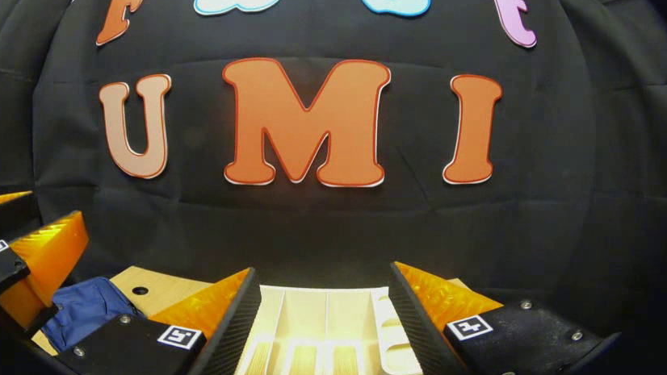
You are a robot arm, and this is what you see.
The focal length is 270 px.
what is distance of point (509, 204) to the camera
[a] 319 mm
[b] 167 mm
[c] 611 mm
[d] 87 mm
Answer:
[c] 611 mm
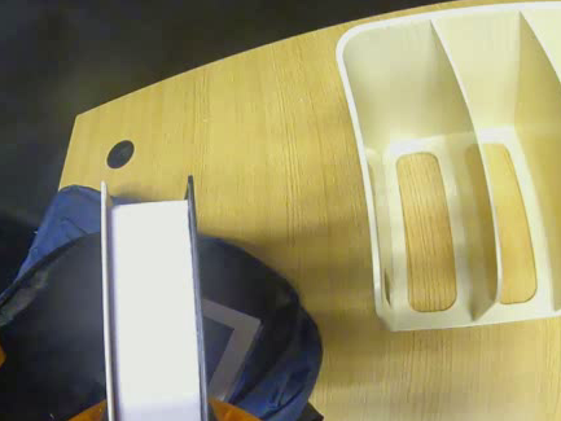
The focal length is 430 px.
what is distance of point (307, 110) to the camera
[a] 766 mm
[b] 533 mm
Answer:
[b] 533 mm
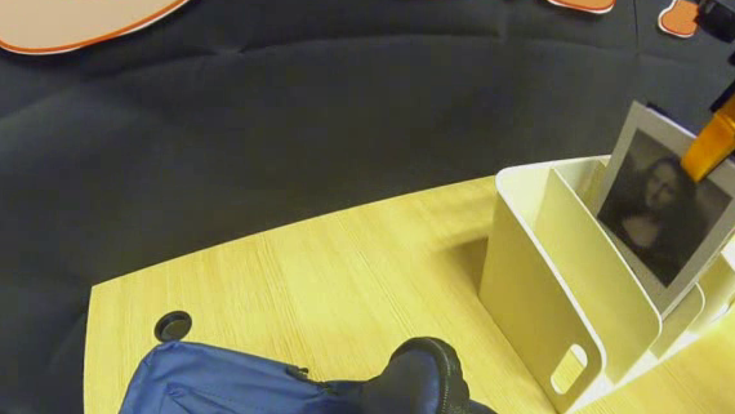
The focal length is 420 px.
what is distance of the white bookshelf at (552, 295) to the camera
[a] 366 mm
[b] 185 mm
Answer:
[a] 366 mm
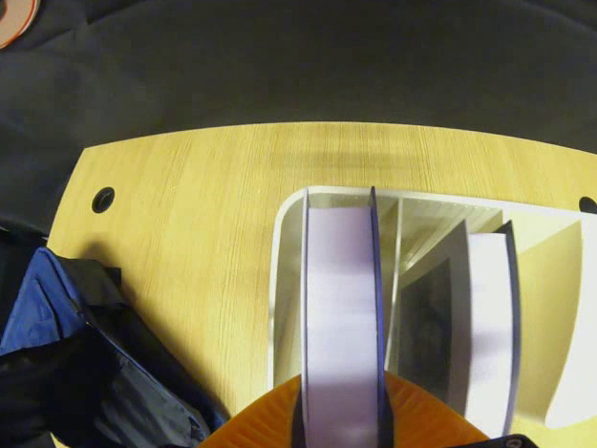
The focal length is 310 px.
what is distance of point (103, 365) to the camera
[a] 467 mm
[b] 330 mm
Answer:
[b] 330 mm
